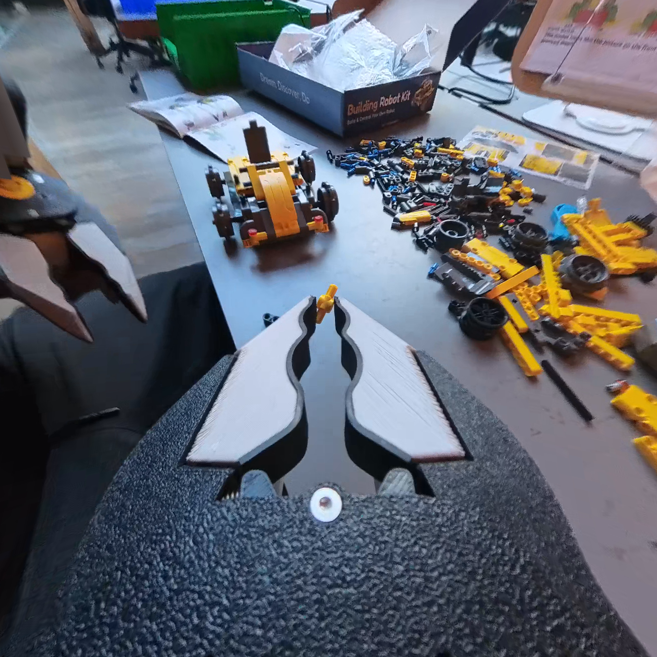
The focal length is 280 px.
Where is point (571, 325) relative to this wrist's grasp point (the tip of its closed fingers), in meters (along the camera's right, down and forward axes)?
(0.200, 0.012, 0.074)

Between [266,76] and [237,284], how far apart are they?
481 millimetres

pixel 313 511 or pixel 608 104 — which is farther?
pixel 608 104

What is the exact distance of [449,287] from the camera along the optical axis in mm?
259

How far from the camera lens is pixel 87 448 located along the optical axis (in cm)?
26.1

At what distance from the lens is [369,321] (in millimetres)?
114

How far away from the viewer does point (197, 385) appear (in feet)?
0.272

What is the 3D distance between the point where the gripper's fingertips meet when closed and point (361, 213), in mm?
218

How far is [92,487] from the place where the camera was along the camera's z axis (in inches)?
9.42

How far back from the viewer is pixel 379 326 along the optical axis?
11.1 centimetres

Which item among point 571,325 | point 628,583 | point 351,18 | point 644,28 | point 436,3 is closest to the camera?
point 628,583

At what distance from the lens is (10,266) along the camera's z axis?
19.9cm

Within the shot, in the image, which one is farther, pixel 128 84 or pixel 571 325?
pixel 128 84

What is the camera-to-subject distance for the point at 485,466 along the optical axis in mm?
62

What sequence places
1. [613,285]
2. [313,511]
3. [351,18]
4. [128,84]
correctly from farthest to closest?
[128,84]
[351,18]
[613,285]
[313,511]

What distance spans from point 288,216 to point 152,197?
5.788 feet

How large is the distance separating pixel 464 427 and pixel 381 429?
0.071 ft

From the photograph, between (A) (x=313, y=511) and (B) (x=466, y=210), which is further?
(B) (x=466, y=210)

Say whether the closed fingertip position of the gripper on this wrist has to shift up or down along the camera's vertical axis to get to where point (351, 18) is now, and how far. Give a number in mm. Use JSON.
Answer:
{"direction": "up", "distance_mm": 491}

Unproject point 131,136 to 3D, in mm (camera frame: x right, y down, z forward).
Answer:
(-1498, -1461, 2093)

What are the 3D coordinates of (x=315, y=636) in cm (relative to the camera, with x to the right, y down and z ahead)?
(-0.2, 4.2, 3.8)

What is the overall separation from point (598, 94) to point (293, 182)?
45.0cm

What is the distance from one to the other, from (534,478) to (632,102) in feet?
1.901

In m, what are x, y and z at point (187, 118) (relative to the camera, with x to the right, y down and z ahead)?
(-0.228, -0.340, 0.446)

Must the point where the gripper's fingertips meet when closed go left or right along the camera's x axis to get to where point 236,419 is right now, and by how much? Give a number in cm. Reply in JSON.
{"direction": "left", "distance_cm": 2.4}

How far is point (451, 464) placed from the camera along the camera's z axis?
0.063 meters

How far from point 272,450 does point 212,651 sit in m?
0.032
